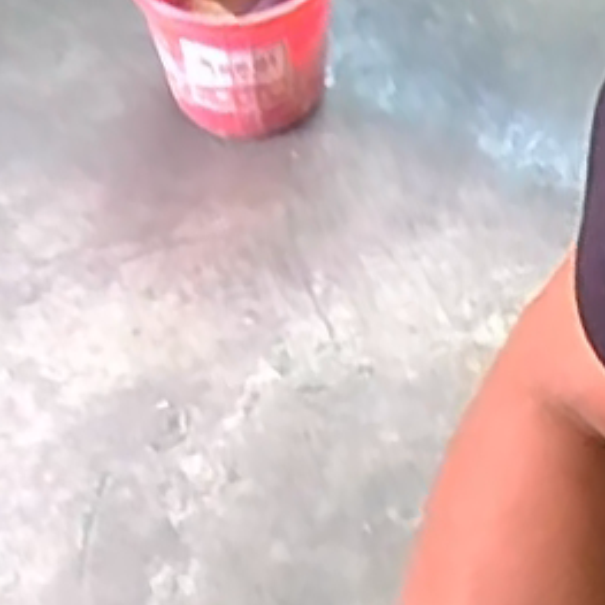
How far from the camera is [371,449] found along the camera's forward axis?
143.7 centimetres

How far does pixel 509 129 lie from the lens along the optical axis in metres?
1.65

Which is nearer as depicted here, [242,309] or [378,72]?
[242,309]

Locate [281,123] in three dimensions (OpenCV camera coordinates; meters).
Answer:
(-0.023, -0.213, 1.631)

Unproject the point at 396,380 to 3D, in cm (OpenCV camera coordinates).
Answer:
(10.4, 8.6, 147.6)

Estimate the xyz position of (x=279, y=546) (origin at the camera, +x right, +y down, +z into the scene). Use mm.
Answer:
(-24, 250, 1374)

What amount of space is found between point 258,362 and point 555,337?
1.13 m

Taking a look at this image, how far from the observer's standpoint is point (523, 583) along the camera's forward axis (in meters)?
0.33

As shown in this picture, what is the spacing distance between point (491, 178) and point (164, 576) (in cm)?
62.7

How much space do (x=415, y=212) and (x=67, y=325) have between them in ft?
1.38

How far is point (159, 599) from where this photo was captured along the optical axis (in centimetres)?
135.2

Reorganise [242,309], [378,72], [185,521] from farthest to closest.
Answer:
[378,72] > [242,309] > [185,521]

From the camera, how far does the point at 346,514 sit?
55.21 inches

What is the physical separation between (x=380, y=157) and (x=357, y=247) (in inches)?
5.66

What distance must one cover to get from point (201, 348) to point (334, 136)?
0.35m

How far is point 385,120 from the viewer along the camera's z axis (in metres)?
1.69

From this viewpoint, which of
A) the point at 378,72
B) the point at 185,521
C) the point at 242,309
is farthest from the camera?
the point at 378,72

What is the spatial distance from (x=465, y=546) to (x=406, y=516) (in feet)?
3.52

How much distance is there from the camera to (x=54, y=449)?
1.45m

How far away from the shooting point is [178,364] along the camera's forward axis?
1481mm

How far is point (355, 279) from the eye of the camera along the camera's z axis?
5.118 feet

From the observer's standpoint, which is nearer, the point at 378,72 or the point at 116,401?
the point at 116,401
